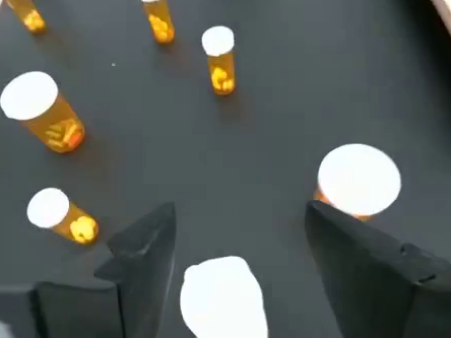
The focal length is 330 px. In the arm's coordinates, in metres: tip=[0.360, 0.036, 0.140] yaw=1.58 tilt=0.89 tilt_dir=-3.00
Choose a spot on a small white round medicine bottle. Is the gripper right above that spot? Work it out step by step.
Small white round medicine bottle: at (222, 296)
Spot straight below the gripper: (255, 284)
Offset right in the picture ≈ -0.013 m
Offset up in the picture ≈ -0.018 m
Picture right, in the arm's axes = (cos(yaw), sin(yaw)) = (cos(1.58), sin(1.58)) = (-0.009, 1.000)
Picture up, in the arm's axes = (-sin(yaw), cos(yaw)) = (-1.000, -0.009)
Move = offset right × picture right + offset up × picture up = -0.013 × (-0.009, 1.000) + (-0.018) × (-1.000, -0.009) = (0.018, -0.013) m
Goal = tip + move = (0.360, 0.036) + (0.018, -0.013) = (0.378, 0.023) m
Distance to move = √(0.018² + (-0.013)²) = 0.022 m
Lined up (within 0.02 m)? 0.022 ≥ 0.02, so no
